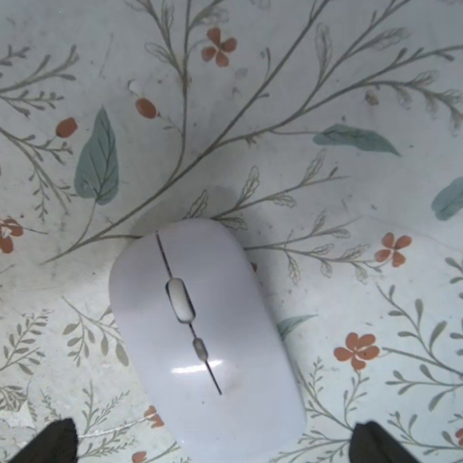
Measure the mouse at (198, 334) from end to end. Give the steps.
Physical size ~ 10.8 cm
Opposite edges: (156, 231), (252, 462)
Apparent size = sqrt((252 - 156)**2 + (462 - 231)**2) = 250 px
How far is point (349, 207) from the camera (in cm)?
13.8
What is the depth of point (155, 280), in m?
0.12
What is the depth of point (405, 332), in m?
0.15
